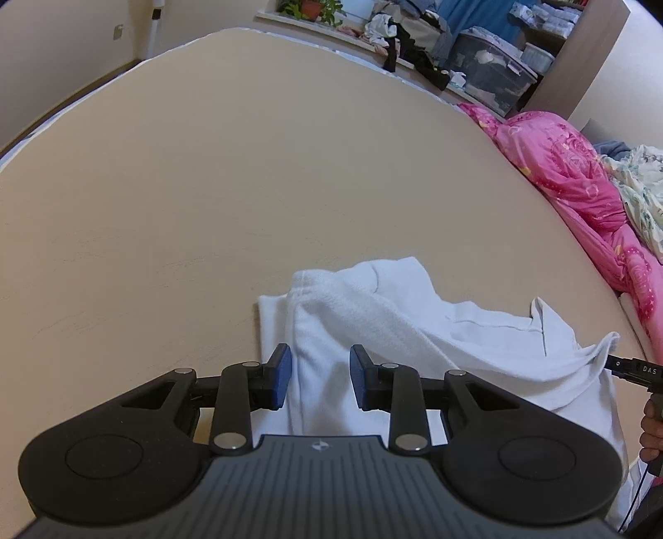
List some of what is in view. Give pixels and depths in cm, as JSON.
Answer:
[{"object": "pink quilt", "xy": [580, 182], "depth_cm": 81.2}, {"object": "tan bed cover", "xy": [207, 165], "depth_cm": 30.5}, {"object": "white garment", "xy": [397, 327], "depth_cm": 18.9}]

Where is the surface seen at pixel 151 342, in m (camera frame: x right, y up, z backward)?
(-0.113, -0.042, -0.177)

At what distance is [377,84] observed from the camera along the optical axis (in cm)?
87.4

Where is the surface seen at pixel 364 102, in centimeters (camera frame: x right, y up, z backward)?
(9.9, 42.9, -66.2)

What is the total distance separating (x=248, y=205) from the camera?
288 millimetres

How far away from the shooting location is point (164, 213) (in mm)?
243

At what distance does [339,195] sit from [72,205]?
291 mm

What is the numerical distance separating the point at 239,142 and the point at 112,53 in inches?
68.61

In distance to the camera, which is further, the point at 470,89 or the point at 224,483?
the point at 470,89

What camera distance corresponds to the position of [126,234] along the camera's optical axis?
0.216 meters

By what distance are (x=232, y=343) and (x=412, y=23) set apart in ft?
7.296

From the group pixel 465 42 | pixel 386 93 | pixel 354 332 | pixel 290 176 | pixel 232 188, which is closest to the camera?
pixel 354 332

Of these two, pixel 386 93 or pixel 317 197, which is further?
pixel 386 93

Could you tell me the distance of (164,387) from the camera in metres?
0.086

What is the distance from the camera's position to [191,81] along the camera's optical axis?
43.9 cm

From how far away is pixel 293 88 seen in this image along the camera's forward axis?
554mm

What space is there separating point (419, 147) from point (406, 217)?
299 millimetres

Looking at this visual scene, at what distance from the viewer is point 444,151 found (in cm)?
65.1
